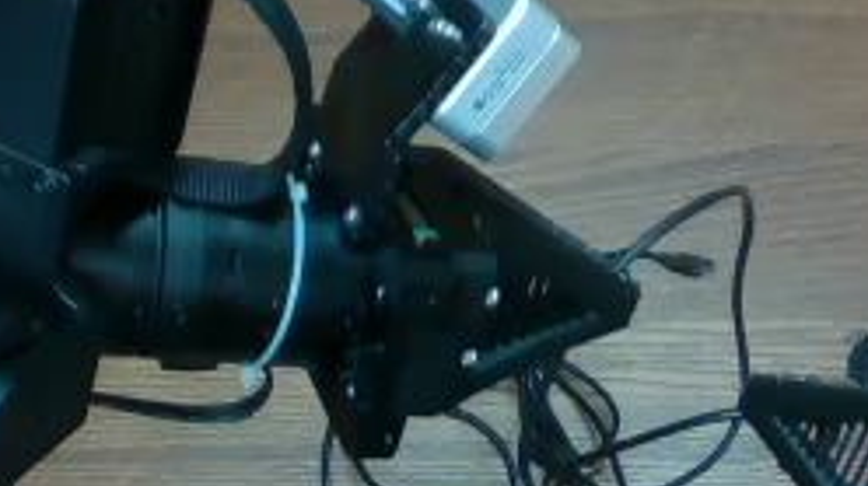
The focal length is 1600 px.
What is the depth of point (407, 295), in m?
0.408
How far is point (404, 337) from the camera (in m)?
0.415
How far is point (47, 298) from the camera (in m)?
0.379
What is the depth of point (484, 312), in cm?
49.3
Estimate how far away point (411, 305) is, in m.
0.410
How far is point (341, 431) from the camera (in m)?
0.442
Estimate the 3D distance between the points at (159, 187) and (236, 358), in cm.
5.3
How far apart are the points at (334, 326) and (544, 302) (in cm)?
8.7
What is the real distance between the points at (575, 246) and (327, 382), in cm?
8.6
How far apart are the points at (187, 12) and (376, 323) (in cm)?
9.6
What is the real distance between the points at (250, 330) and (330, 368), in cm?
3.4
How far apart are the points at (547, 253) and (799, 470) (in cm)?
17.2
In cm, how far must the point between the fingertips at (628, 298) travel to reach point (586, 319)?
1.9
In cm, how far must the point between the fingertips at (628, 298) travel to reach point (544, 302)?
2.6
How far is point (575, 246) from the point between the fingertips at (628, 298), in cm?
3.1
